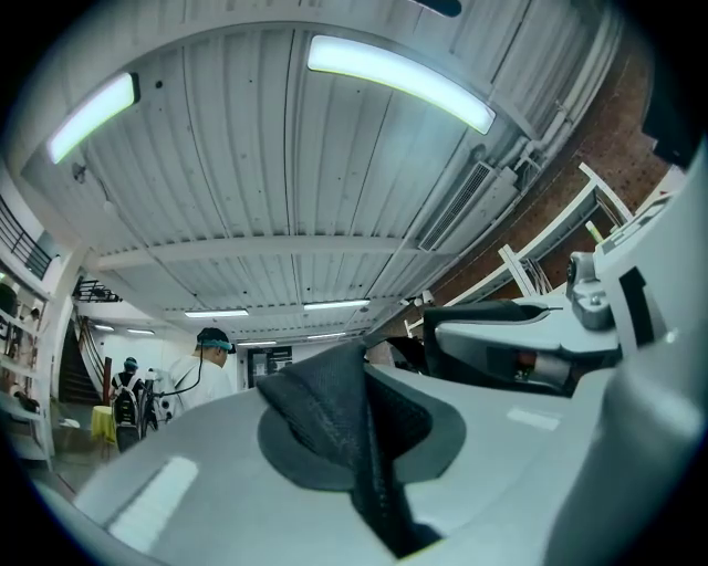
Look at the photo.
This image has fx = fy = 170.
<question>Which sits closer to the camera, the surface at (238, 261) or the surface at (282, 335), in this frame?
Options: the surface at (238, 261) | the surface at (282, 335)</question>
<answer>the surface at (238, 261)</answer>
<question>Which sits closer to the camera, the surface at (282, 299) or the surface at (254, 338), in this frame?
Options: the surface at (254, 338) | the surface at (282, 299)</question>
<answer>the surface at (282, 299)</answer>
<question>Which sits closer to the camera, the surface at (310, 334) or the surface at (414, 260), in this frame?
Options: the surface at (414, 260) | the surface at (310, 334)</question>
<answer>the surface at (414, 260)</answer>
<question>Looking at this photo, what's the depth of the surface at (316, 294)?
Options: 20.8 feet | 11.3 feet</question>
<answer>11.3 feet</answer>
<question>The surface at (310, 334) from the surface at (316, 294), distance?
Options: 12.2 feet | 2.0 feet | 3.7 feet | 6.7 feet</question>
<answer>6.7 feet</answer>
